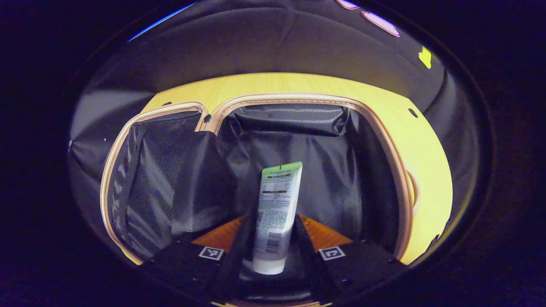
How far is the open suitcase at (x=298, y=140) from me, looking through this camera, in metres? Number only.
0.213
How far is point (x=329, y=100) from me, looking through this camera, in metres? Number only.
0.183
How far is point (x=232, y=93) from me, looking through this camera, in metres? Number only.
0.306
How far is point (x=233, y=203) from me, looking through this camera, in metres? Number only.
0.160
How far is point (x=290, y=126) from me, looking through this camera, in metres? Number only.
0.203
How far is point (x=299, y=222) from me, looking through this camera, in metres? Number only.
0.125
